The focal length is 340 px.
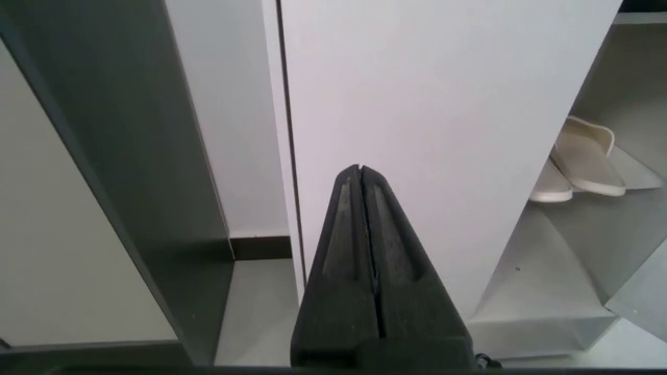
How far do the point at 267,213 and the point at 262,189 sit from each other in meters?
0.059

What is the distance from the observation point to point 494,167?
0.308 metres

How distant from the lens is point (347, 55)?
0.236 meters

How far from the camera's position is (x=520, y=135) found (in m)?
0.287

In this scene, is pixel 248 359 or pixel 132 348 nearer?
pixel 132 348

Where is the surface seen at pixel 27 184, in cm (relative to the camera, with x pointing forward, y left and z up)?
(29.1, 26.4, 0.6)

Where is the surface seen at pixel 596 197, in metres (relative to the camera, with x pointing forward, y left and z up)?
(0.521, -0.407, -0.008)

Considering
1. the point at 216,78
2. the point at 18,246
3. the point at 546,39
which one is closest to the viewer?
the point at 546,39

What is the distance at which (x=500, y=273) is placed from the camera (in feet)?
1.804

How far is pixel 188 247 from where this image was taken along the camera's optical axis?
0.493 meters

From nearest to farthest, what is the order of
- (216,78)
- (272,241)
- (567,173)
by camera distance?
(567,173), (216,78), (272,241)

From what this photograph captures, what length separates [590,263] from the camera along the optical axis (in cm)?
53.1

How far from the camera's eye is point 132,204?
0.353 meters

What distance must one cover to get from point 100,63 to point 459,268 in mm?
426

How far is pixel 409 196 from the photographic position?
0.324 m

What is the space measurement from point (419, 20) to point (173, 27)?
37.5cm

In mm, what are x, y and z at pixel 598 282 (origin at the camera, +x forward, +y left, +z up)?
(512, -405, -138)

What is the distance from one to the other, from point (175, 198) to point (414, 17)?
37.6cm

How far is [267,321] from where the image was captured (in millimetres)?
636

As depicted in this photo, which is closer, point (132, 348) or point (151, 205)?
point (151, 205)

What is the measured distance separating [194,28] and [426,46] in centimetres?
35.9

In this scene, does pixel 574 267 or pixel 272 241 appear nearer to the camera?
pixel 574 267

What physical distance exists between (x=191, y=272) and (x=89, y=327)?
0.449ft
